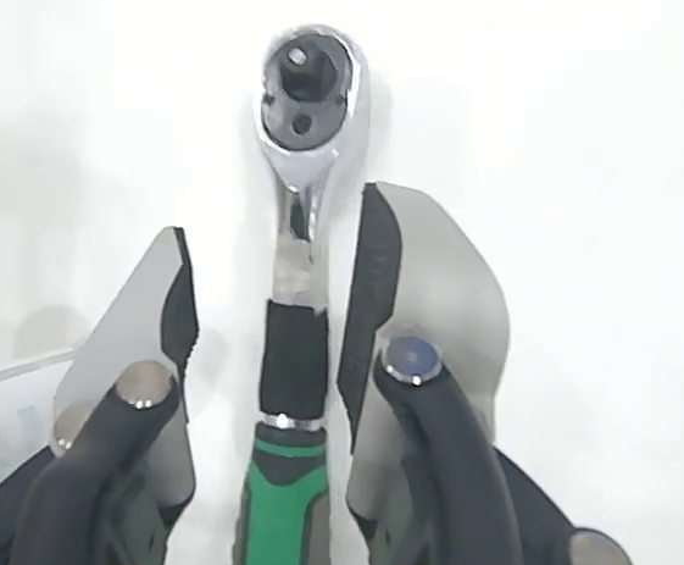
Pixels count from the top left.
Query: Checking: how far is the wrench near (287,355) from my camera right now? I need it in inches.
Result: I'd estimate 7.0 in.
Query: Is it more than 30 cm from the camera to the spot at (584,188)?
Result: no
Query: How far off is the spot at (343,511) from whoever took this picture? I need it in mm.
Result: The spot at (343,511) sits about 193 mm away.
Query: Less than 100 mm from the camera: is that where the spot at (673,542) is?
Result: no
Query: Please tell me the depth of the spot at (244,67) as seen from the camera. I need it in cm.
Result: 18.4 cm.
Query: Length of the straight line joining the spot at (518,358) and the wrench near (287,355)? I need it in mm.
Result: I get 66 mm.
